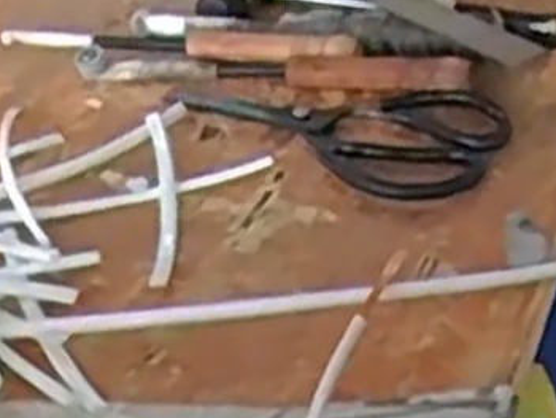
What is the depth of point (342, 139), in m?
0.774
